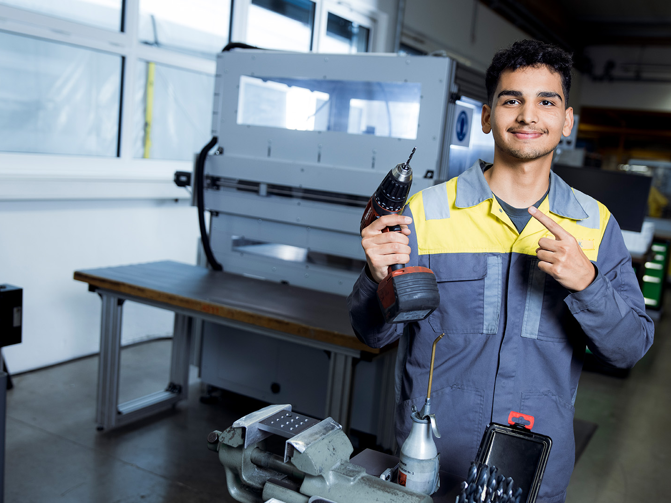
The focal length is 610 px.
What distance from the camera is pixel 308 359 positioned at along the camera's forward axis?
2528mm

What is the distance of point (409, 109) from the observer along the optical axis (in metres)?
2.19

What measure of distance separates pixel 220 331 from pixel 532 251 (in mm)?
1868

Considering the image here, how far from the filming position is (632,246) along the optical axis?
428cm

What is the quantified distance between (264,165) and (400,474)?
1.67 m

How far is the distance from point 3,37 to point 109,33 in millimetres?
563

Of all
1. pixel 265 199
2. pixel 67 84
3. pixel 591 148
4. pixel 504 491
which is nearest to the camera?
pixel 504 491

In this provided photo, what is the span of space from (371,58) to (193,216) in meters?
2.09

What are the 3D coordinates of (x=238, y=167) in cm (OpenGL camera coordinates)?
(-39, 34, -248)

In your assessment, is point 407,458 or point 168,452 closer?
point 407,458

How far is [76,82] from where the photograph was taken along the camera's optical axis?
327 cm

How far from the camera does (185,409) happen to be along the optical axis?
2873 millimetres

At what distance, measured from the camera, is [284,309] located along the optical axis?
2.05 m

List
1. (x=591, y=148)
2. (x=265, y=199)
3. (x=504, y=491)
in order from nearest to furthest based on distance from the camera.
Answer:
(x=504, y=491)
(x=265, y=199)
(x=591, y=148)

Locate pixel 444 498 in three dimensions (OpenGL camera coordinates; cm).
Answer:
(17, -39, -96)

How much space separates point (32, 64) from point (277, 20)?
187 cm

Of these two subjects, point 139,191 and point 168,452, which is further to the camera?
point 139,191

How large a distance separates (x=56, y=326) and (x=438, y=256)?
8.70ft

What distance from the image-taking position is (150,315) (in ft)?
12.5

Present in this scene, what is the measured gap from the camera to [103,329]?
2473mm

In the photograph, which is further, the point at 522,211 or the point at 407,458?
the point at 522,211

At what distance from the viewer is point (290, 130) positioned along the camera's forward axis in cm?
238

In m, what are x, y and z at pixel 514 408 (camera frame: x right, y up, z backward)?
(0.33, -0.29, -1.13)
